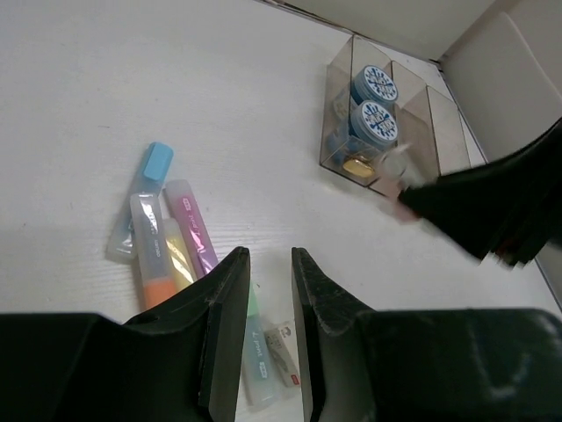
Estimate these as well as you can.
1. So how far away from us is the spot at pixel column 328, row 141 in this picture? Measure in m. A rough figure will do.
Its depth is about 0.45 meters.
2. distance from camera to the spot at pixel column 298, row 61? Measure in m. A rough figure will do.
Its depth is about 0.53 meters.
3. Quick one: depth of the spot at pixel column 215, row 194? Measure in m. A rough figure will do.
Around 0.35 meters.
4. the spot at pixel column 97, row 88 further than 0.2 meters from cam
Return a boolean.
True
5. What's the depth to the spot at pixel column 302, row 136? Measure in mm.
The depth is 456 millimeters.
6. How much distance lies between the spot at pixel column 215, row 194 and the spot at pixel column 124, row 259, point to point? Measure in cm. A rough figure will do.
Roughly 11 centimeters.
